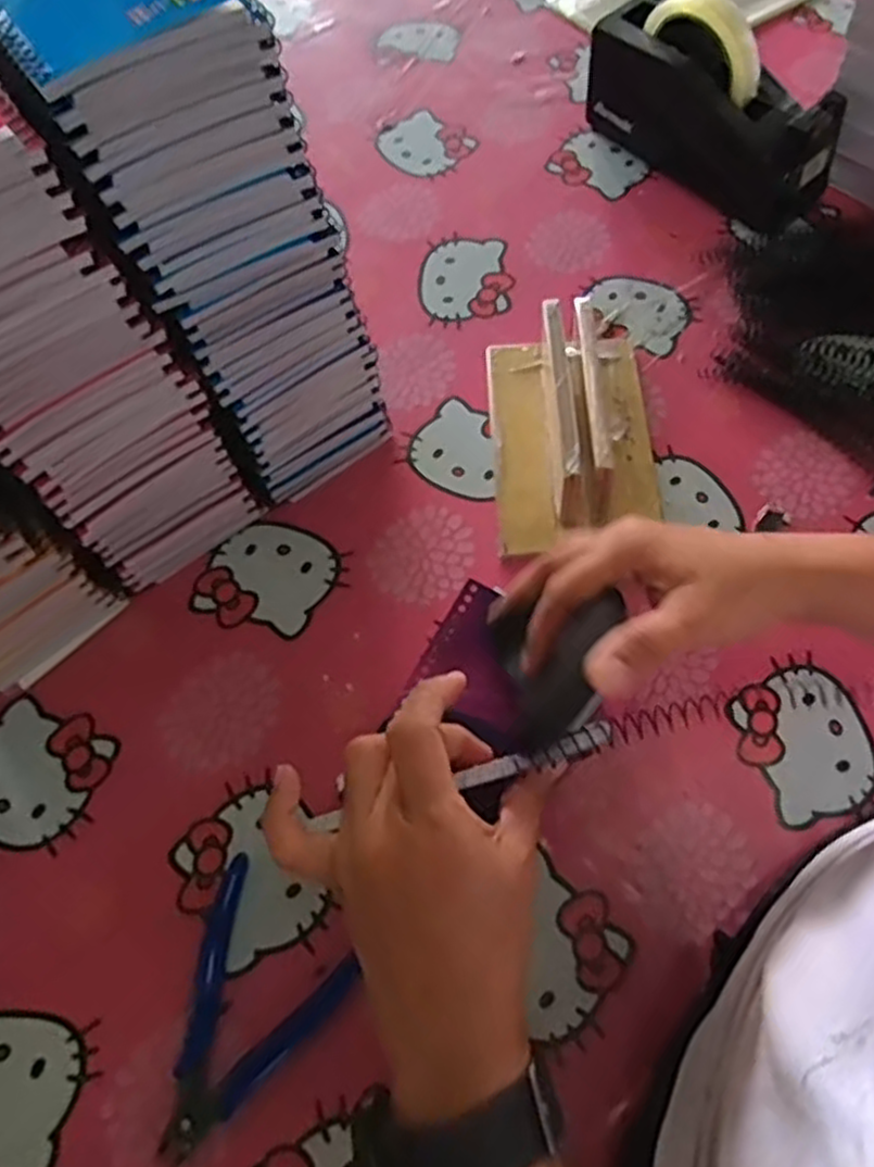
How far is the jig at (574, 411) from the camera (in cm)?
51.0
